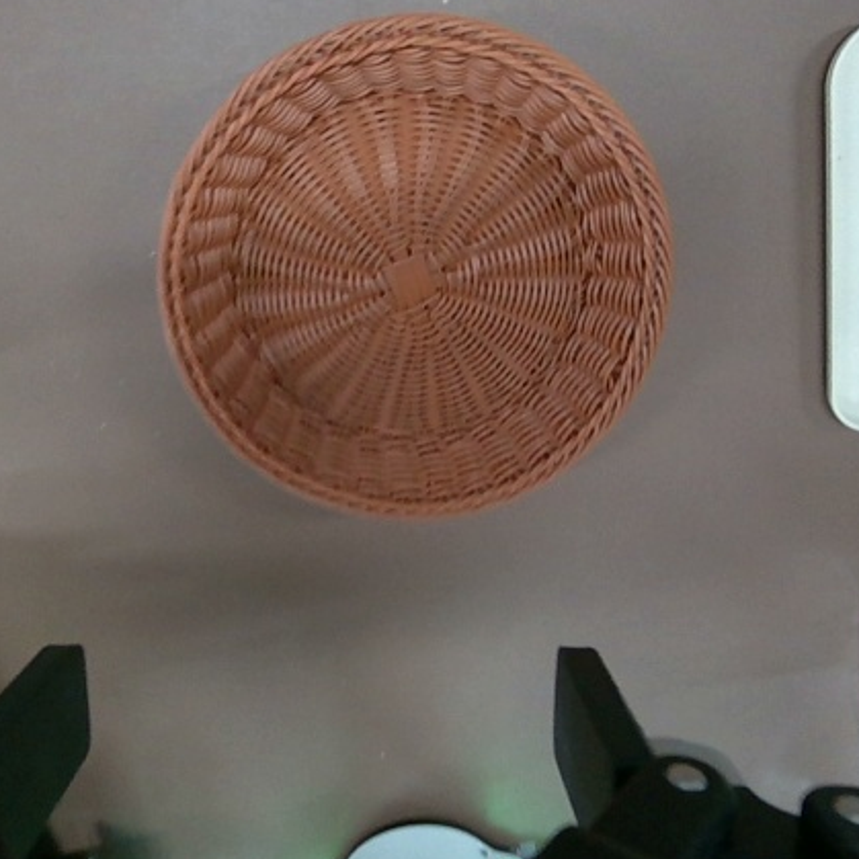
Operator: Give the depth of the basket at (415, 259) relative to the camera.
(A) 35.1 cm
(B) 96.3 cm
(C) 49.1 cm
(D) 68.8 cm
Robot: C
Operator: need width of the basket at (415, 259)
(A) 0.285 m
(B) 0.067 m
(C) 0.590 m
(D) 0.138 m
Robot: A
